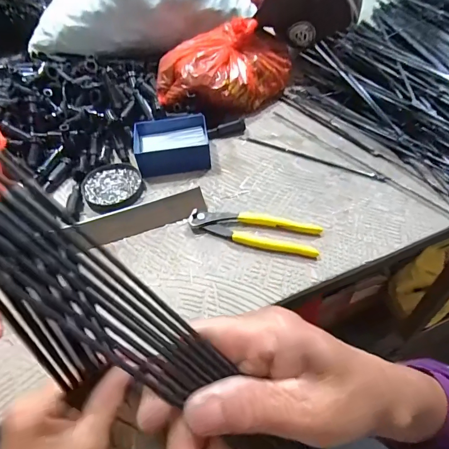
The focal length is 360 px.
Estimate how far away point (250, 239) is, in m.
0.451
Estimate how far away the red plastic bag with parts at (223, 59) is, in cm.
62.7
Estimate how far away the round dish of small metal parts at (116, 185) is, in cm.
52.7
